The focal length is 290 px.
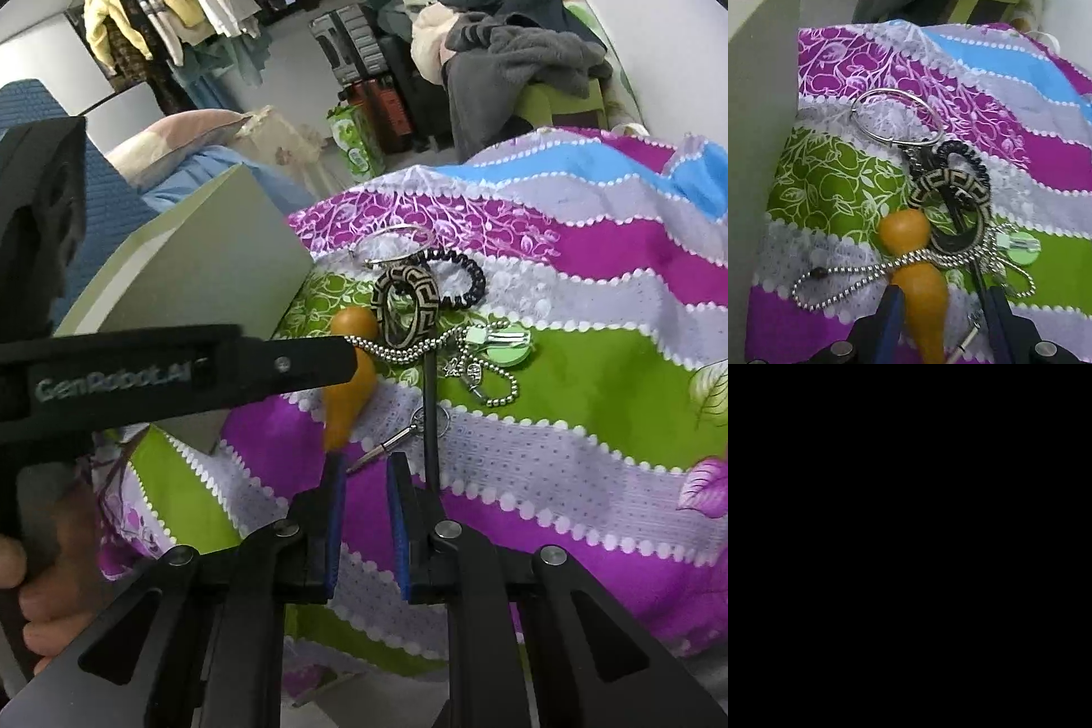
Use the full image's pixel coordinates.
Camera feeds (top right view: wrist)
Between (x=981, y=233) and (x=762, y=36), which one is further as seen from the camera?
(x=981, y=233)

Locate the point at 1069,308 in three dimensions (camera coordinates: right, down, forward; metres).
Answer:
(0.110, 0.087, 0.168)

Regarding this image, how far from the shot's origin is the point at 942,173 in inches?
6.42

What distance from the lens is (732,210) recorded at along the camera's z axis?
0.098m

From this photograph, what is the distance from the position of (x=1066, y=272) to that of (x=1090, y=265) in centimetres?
4.0

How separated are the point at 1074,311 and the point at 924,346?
118mm

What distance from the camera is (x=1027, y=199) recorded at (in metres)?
0.220

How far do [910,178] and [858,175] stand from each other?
3.7cm

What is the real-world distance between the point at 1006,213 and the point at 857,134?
0.120m

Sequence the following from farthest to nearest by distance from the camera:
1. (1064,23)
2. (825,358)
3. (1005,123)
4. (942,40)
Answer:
(1064,23) → (942,40) → (1005,123) → (825,358)

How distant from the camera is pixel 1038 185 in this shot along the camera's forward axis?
0.777 ft

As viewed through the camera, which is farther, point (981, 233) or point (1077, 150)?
point (1077, 150)

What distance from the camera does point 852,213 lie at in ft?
0.501

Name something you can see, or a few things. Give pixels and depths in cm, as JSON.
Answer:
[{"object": "striped cloth", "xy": [1070, 192], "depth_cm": 23.8}, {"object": "orange pendant", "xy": [920, 283], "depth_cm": 13.5}]

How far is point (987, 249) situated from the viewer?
17.9 cm

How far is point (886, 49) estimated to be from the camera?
0.229m

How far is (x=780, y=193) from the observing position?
0.160 metres

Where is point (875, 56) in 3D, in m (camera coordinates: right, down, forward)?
(-0.030, -0.104, 0.227)
